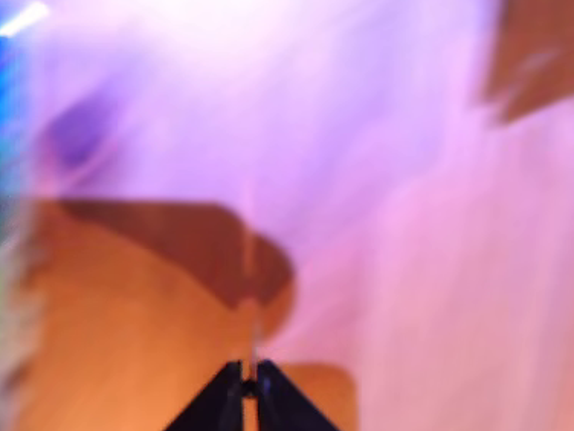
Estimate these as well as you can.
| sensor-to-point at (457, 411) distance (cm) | 15.9 |
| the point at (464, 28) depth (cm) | 14.5 |
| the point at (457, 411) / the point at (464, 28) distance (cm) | 8.3 |
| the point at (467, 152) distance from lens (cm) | 15.0 |
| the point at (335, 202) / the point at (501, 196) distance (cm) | 3.6 |
